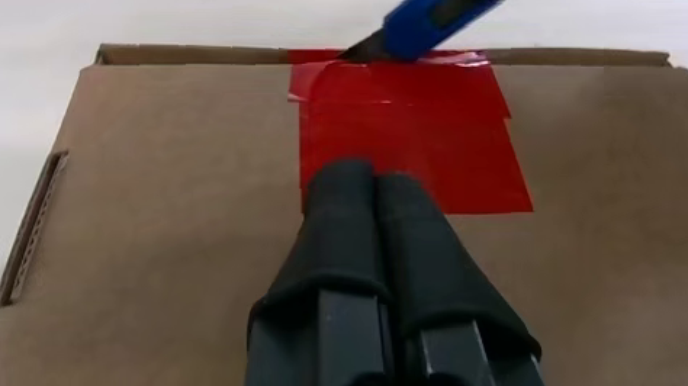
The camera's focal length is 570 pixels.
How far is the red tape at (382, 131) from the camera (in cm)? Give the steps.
Actual size ≈ 4.7 cm
Endpoints: (299, 131), (508, 133)
Apparent size = √((508 − 299)² + (133 − 131)²) = 209 px
Distance from the camera = focal length × actual size / apparent size = 570 × 4.7 / 209 = 12.8 cm
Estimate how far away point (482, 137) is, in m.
0.127
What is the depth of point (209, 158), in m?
0.118
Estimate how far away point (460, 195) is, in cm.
11.6
